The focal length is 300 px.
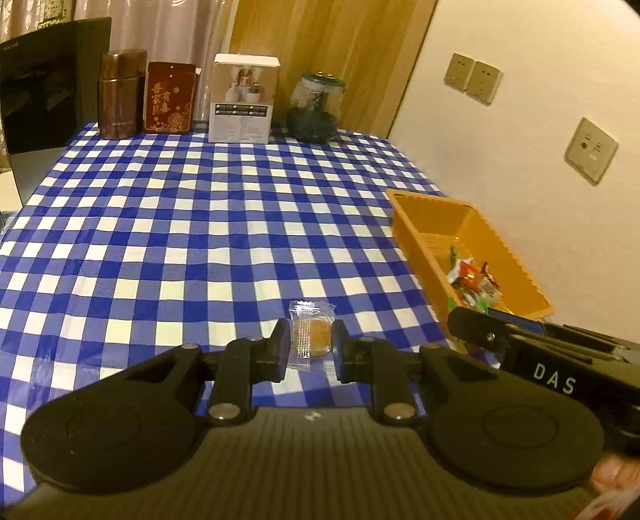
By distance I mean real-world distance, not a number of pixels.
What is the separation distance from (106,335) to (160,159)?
1.244 ft

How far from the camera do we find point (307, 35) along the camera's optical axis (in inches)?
23.24

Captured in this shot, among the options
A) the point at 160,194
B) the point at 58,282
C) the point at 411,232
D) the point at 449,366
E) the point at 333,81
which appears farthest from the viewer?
the point at 333,81

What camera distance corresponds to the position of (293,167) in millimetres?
586

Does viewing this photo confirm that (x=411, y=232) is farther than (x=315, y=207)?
No

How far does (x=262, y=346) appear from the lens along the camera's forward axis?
3.95 inches

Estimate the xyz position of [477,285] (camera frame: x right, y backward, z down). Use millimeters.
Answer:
(248, -394, 49)

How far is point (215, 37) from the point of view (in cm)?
114.1

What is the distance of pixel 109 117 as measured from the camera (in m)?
0.486

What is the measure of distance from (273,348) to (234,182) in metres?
0.445

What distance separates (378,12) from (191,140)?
0.577 meters

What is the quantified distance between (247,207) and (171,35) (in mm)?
1320

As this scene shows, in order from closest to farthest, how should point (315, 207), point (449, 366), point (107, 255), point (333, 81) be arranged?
1. point (449, 366)
2. point (107, 255)
3. point (315, 207)
4. point (333, 81)

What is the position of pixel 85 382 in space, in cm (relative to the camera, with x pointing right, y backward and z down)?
(-20.9, -19.8, 12.0)

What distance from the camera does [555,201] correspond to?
395 millimetres

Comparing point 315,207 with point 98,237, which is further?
point 315,207

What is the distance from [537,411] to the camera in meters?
0.047

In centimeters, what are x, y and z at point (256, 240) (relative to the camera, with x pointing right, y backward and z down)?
(-7.5, -40.3, -1.6)

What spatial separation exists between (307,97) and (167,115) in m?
0.320

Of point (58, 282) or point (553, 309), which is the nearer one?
point (58, 282)

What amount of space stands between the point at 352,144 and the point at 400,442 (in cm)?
78.4

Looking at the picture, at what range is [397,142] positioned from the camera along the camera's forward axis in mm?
835

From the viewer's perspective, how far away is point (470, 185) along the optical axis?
593mm
